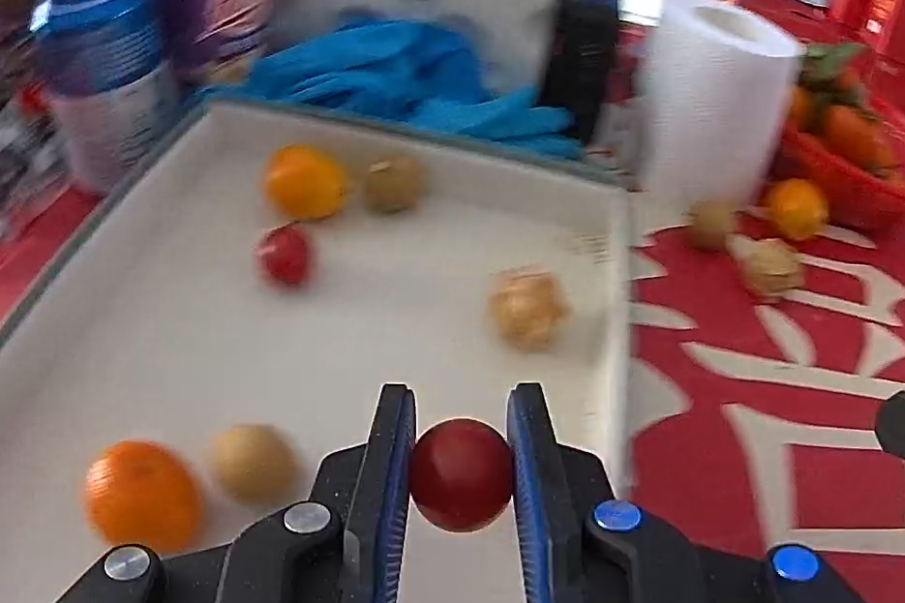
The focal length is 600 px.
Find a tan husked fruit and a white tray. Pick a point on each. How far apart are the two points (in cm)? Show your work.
Tan husked fruit: at (524, 308), depth ≈ 21.1 cm
White tray: at (617, 289), depth ≈ 21.2 cm
Offset across the image ≈ 3.5 cm
Depth offset = 21.2 - 21.1 = 0.1 cm
Straight-line distance = √(offset across the image² + depth offset²) = √(3.5² + 0.1²) = 3.5 cm
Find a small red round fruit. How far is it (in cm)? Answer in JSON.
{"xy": [461, 474], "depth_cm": 10.1}
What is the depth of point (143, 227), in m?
0.238
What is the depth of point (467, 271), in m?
0.252
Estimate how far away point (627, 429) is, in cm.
20.5
